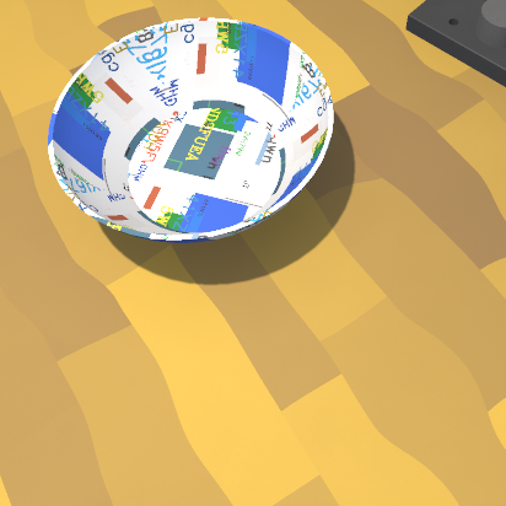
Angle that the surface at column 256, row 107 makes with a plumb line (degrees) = 36°
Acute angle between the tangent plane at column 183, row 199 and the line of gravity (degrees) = 90°
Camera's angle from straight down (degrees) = 28°
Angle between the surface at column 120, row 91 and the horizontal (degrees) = 59°
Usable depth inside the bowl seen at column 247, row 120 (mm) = 33 mm
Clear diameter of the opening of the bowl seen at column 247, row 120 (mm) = 105 mm
